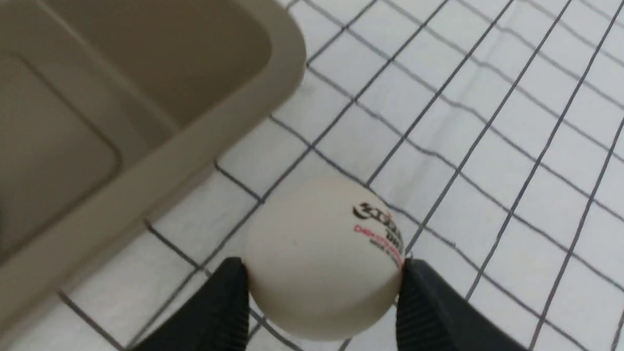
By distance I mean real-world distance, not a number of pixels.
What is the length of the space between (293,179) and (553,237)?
16.1 cm

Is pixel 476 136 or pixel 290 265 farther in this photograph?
pixel 476 136

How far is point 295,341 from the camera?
0.728ft

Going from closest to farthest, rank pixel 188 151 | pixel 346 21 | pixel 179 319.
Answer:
pixel 179 319 < pixel 188 151 < pixel 346 21

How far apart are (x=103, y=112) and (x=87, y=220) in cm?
14.2

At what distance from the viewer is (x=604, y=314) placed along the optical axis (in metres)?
0.26

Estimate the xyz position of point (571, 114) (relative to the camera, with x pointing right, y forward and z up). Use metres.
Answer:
(0.188, 0.339, 0.044)

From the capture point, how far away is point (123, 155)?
251mm

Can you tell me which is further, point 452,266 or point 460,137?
point 460,137

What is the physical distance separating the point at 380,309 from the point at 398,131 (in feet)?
0.67

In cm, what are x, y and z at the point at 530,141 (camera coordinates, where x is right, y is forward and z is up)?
(14.8, 31.7, 2.3)

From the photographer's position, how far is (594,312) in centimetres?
26.2

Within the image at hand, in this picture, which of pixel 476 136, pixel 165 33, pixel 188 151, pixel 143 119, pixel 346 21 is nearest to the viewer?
pixel 188 151

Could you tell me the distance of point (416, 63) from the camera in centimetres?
33.3

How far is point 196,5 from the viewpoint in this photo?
219mm

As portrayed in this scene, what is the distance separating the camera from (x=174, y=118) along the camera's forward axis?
269 millimetres

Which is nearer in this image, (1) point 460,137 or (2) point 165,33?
(2) point 165,33

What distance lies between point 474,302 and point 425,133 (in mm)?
109

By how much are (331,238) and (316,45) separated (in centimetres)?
23.7

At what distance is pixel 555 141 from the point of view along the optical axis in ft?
1.06

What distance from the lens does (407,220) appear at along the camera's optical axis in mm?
267

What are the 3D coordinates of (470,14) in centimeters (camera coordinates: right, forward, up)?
(12.6, 37.3, 12.8)
